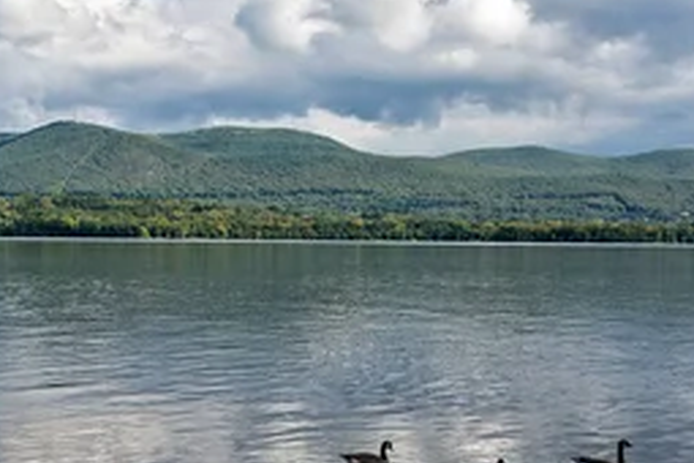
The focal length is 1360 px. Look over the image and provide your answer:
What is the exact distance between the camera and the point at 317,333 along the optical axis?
60.2m

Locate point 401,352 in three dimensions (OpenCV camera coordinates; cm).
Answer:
(212, 477, 5363)

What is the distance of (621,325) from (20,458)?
4691cm

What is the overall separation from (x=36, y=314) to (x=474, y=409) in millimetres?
34618

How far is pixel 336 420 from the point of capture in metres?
35.7

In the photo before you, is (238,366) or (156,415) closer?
(156,415)

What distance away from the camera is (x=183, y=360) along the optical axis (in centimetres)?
4775

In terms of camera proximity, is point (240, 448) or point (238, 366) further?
point (238, 366)

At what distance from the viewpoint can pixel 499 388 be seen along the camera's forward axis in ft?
142

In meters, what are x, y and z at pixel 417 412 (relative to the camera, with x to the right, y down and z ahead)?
(1.96, 5.06, 38.01)

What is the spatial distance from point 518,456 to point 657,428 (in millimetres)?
5971

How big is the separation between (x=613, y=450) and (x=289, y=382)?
13089 mm

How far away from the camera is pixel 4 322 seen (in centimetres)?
6218

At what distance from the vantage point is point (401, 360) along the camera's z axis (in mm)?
50787

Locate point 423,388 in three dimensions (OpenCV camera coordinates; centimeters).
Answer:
(239, 496, 4315)

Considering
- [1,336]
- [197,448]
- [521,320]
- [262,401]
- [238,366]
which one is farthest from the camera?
[521,320]

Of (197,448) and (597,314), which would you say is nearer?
(197,448)

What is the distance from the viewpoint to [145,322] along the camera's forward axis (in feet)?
208

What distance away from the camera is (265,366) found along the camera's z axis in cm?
4707

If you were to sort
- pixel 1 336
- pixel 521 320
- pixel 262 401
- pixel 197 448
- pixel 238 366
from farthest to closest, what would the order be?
pixel 521 320
pixel 1 336
pixel 238 366
pixel 262 401
pixel 197 448

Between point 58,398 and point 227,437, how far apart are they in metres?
7.38

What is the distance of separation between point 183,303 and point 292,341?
22.6 meters

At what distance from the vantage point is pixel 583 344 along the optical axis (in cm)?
5895
